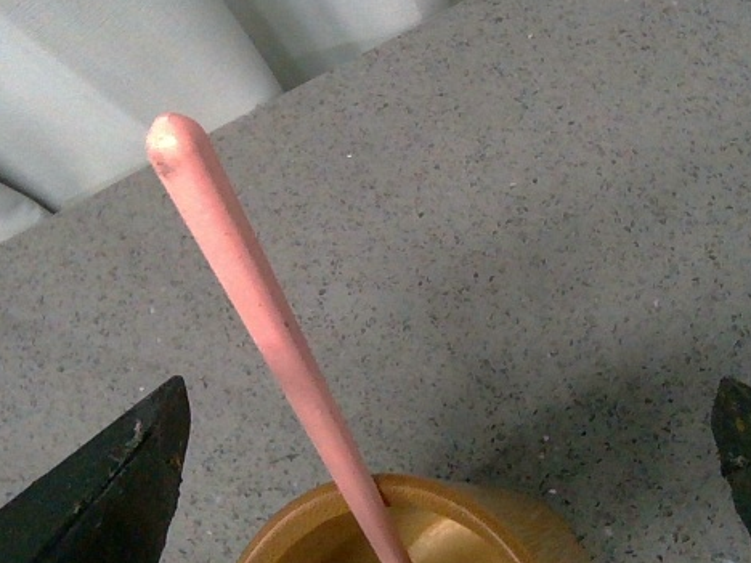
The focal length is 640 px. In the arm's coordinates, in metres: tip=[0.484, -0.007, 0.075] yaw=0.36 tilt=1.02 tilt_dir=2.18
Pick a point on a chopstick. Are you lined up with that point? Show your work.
Chopstick: at (273, 324)
Spot straight below the gripper: (565, 492)
Gap right in the image ≈ -0.023 m
Gap up in the image ≈ 0.011 m
Image right, in the arm's axes = (cos(yaw), sin(yaw)) = (cos(0.36), sin(0.36)) = (0.936, 0.352)
Image up, in the arm's axes = (-sin(yaw), cos(yaw)) = (-0.352, 0.936)
Move = gap right × image right + gap up × image up = -0.023 × (0.936, 0.352) + 0.011 × (-0.352, 0.936) = (-0.025, 0.002) m
New position = tip + move = (0.484, -0.007) + (-0.025, 0.002) = (0.459, -0.005) m
Distance to move = √((-0.025)² + 0.002²) = 0.025 m
Lined up (within 0.02 m)? 0.025 ≥ 0.02, so no
